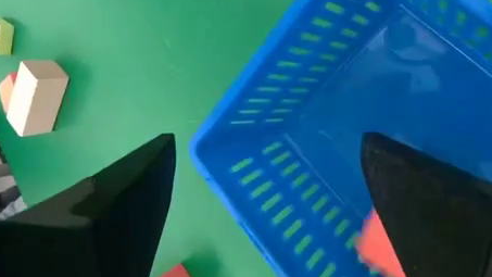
Q: Which way is the blue bin at [394, 58], left or right of the gripper jaws?
(a) right (b) left
A: (a)
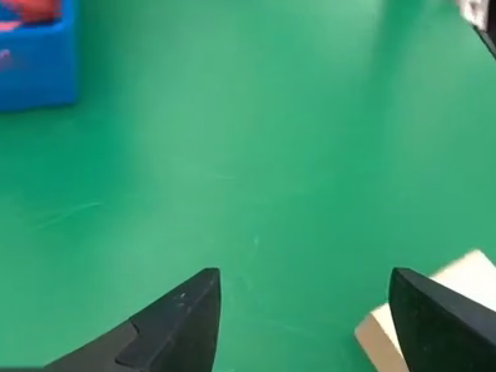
Q: Which way is the block at [471, 276], left or right of the gripper jaws?
(a) left (b) right
A: (b)
